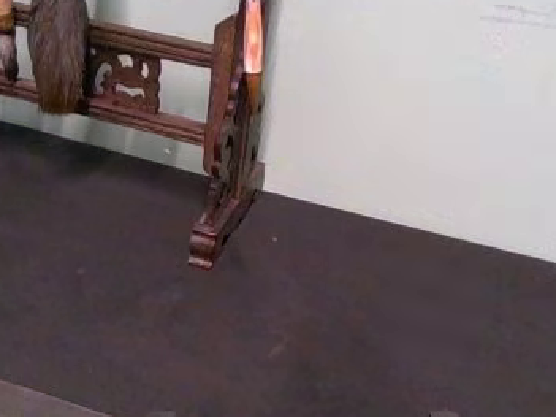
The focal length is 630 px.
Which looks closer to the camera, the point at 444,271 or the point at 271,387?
the point at 271,387

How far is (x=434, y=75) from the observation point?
35.4 centimetres

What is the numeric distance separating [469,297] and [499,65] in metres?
0.127

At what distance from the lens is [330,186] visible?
0.404 metres

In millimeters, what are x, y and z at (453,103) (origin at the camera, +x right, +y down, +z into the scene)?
(100, -59, 358)

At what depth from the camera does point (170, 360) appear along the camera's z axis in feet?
0.898

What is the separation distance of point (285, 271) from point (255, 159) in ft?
0.280

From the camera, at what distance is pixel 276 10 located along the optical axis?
0.365 m

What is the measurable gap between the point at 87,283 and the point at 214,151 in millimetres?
94

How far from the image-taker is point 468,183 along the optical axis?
37.5cm

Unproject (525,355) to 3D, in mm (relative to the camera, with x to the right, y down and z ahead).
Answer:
(122, 73, 305)

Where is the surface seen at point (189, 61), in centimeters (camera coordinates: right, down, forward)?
(-4.7, -7.9, 33.7)

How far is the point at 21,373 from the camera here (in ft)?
0.843

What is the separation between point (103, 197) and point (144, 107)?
2.60 inches

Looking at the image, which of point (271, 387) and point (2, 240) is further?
point (2, 240)

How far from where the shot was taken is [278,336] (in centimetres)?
29.6

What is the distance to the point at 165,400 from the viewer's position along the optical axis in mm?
255

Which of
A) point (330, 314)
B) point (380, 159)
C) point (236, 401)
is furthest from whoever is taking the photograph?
point (380, 159)

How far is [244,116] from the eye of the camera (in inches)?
13.25

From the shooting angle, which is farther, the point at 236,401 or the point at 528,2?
the point at 528,2

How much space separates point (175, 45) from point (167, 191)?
102 mm

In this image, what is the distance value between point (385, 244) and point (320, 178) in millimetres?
62

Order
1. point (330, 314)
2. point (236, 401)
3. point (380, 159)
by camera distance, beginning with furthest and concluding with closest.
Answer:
point (380, 159) → point (330, 314) → point (236, 401)
